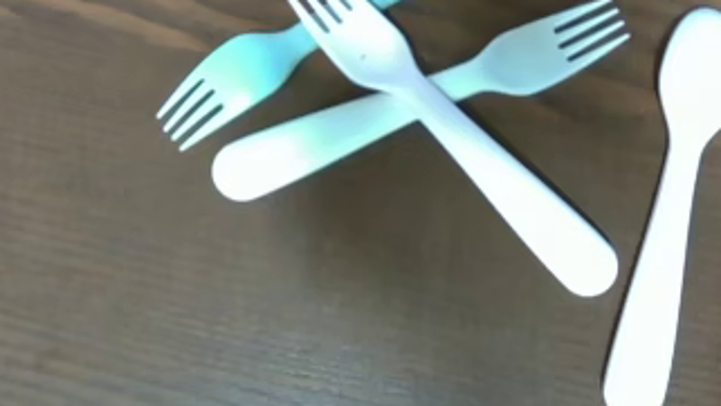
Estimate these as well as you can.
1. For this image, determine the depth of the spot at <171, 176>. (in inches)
10.8 in
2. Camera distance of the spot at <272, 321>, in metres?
0.265 m
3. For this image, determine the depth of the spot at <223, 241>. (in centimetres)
27.0 cm
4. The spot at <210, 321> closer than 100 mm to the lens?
nope
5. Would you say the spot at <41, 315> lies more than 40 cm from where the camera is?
nope
